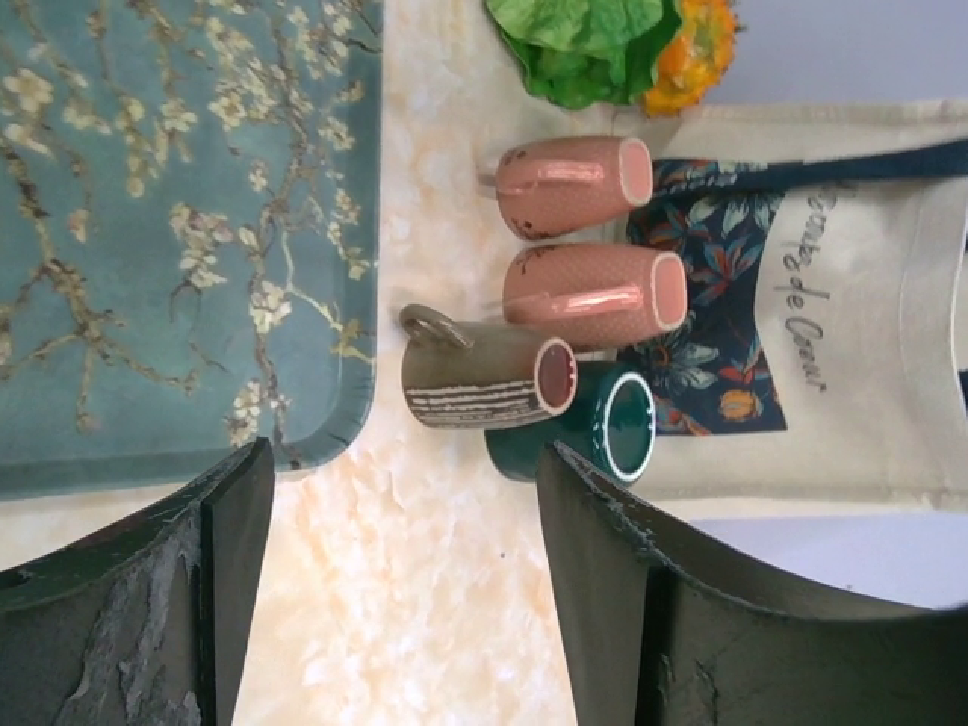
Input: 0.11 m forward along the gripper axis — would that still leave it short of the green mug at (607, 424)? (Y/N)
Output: Y.
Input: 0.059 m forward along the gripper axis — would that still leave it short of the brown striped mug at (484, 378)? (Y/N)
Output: Y.
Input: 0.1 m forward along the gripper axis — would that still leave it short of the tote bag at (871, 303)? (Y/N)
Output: Y.
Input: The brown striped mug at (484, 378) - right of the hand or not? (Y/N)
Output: Y.
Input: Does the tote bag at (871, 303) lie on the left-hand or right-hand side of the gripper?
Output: The tote bag at (871, 303) lies to the gripper's right.
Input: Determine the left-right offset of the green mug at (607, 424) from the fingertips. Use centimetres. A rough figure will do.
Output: In the left-right direction, the green mug at (607, 424) is displaced from the claw by 12 cm right.
